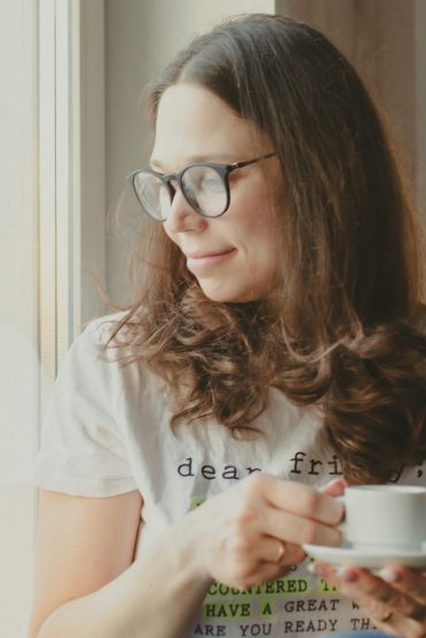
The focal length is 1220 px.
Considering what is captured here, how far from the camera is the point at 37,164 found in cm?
149

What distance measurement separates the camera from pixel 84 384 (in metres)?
1.21

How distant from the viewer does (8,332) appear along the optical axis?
4.58 feet

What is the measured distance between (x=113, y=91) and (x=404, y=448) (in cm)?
67

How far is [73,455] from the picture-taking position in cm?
118

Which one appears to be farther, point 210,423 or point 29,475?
point 29,475

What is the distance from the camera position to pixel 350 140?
49.5 inches

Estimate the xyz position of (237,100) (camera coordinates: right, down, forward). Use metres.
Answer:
(0.02, -0.22, 1.21)

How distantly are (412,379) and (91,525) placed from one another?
36 centimetres

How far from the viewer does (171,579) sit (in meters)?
1.03

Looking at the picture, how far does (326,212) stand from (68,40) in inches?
19.5

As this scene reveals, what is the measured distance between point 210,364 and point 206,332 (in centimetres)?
5

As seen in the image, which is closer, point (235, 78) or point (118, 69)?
point (235, 78)

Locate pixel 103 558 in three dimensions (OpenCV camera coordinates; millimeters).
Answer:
(-103, 224, 1158)

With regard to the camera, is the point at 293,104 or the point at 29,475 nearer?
the point at 293,104

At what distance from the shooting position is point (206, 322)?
4.15 feet

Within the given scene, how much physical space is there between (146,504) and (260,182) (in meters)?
0.33

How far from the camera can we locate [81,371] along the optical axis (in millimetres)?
1216

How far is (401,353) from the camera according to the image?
1.27 meters

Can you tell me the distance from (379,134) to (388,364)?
249 mm

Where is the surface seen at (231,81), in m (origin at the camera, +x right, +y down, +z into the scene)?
(0.02, -0.24, 1.21)
